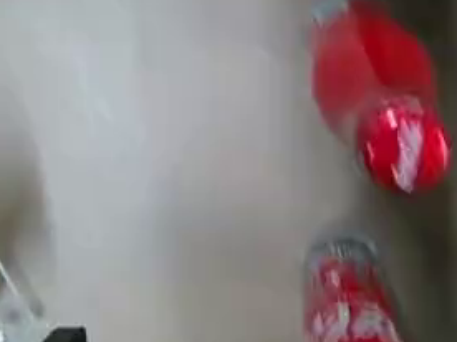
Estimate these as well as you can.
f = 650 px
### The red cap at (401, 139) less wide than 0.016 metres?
nope

